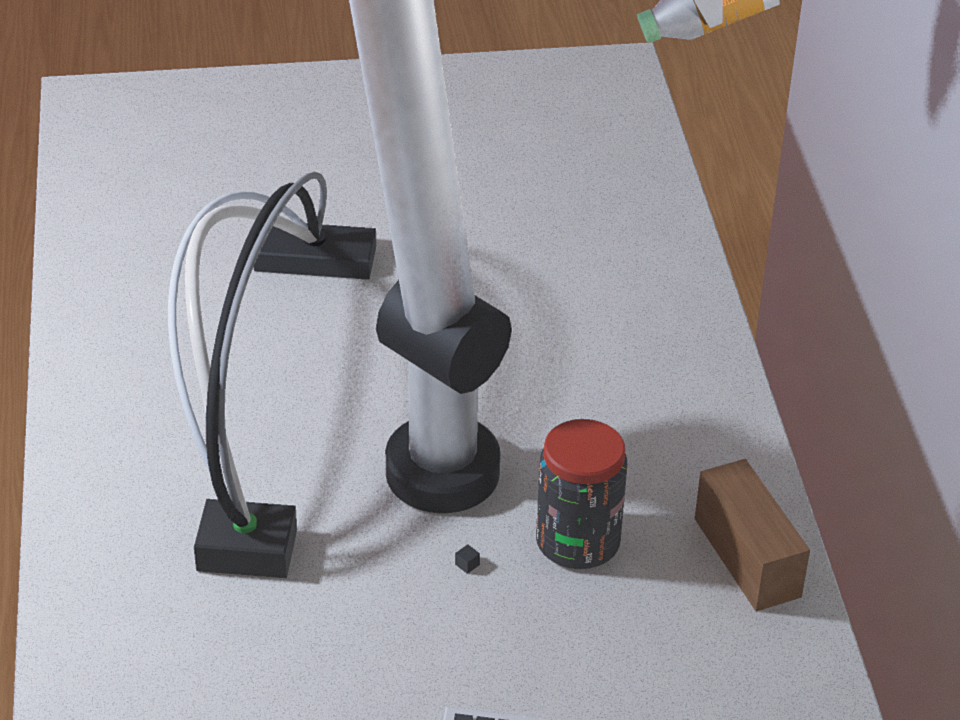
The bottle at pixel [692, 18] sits 2.00 m from the camera.
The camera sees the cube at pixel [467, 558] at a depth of 1.97 m.
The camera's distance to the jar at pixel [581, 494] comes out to 1.91 m.
